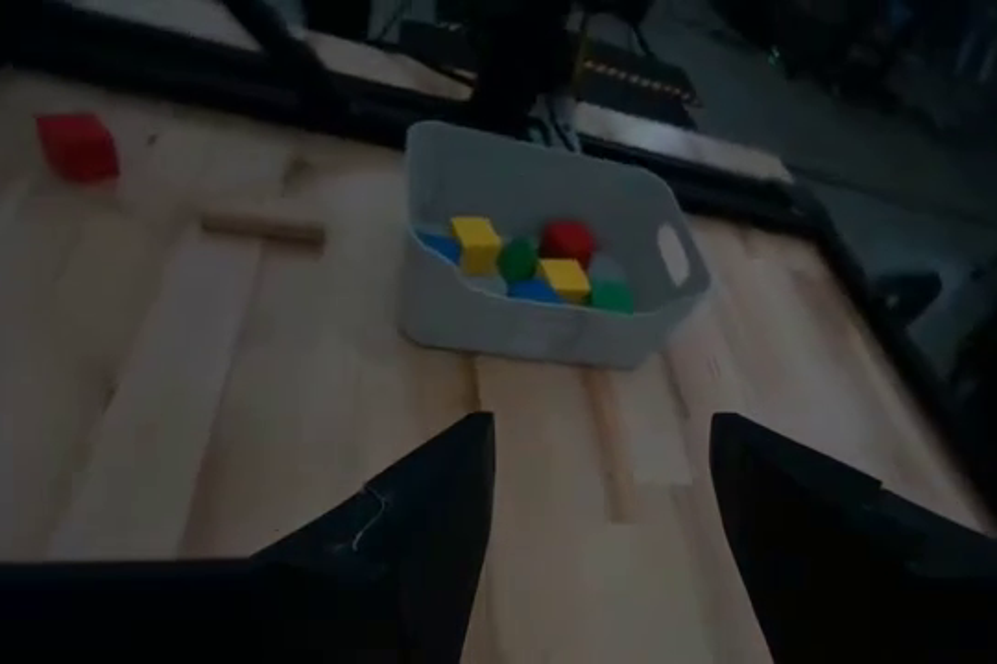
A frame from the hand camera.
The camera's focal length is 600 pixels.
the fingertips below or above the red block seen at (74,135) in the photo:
Below.
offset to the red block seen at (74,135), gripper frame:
Left: 29.6 centimeters, up: 4.3 centimeters, forward: 27.9 centimeters.
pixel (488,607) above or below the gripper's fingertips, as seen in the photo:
Below.
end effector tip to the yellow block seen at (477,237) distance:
31.4 centimeters.
